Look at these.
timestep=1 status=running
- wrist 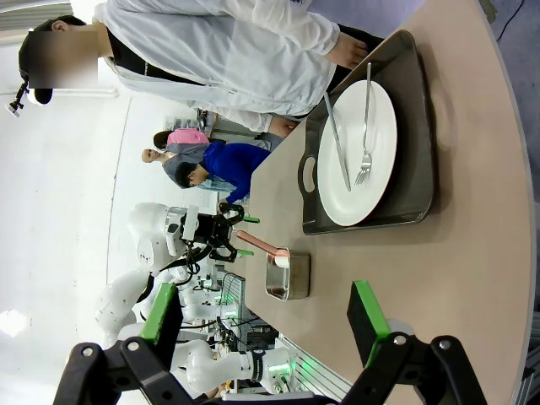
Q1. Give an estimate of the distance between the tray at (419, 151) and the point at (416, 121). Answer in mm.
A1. Roughly 46 mm

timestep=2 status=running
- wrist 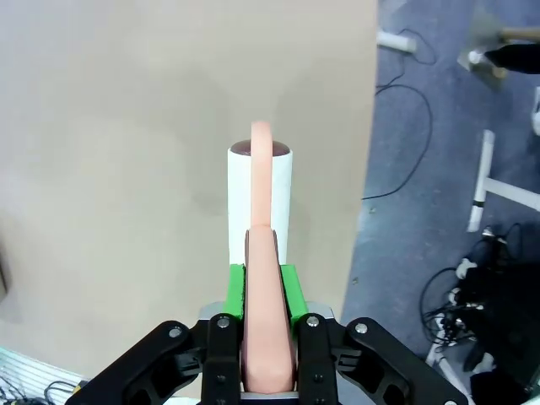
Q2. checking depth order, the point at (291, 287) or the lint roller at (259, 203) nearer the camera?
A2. The point at (291, 287)

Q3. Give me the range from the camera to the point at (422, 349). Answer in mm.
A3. Roughly 1426 mm

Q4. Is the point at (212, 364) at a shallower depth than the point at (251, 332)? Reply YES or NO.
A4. YES

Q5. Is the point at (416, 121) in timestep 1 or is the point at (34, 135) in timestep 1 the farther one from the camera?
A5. The point at (34, 135) in timestep 1

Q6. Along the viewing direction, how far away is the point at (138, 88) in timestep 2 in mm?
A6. Roughly 287 mm

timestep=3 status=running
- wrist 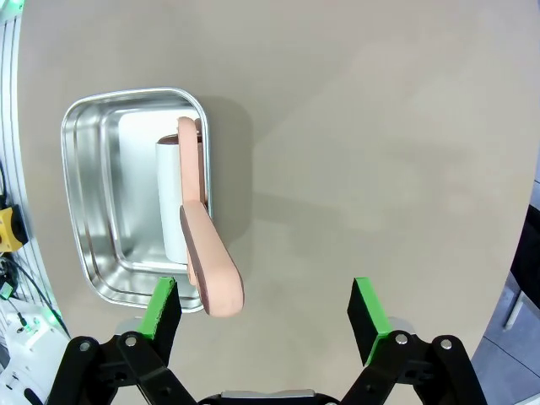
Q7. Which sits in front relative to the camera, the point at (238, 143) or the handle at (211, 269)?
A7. The handle at (211, 269)

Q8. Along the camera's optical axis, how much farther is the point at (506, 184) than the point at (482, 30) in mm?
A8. Roughly 50 mm

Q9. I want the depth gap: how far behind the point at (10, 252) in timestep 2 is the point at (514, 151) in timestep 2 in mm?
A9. Roughly 839 mm

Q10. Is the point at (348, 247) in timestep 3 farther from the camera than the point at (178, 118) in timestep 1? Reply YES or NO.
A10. NO

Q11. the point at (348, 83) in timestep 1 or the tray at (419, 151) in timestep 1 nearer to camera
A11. The tray at (419, 151) in timestep 1

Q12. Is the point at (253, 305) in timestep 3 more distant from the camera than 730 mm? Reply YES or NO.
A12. NO

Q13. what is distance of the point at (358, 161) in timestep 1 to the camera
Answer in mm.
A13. Roughly 515 mm

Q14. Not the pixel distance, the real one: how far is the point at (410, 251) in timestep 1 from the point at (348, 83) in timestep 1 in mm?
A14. Roughly 345 mm

